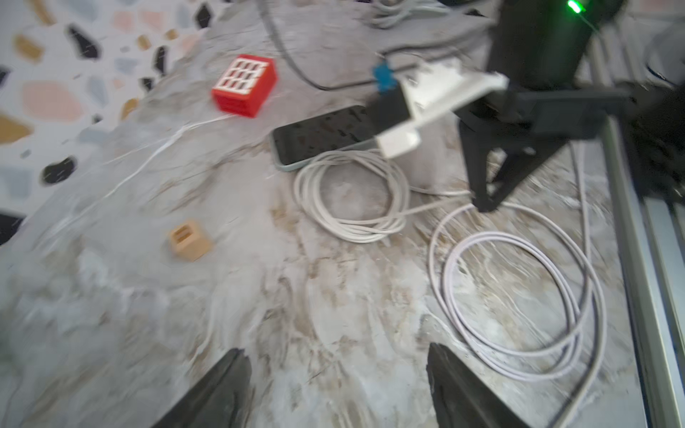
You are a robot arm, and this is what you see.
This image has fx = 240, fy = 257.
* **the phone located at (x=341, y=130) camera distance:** 35.5 centimeters.
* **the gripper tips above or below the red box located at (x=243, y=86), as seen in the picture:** Below.
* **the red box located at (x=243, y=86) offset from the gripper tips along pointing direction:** 35.5 centimeters.
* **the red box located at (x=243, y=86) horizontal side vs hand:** Left.
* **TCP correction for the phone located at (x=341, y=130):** Right: 0.4 centimeters, up: 4.2 centimeters.
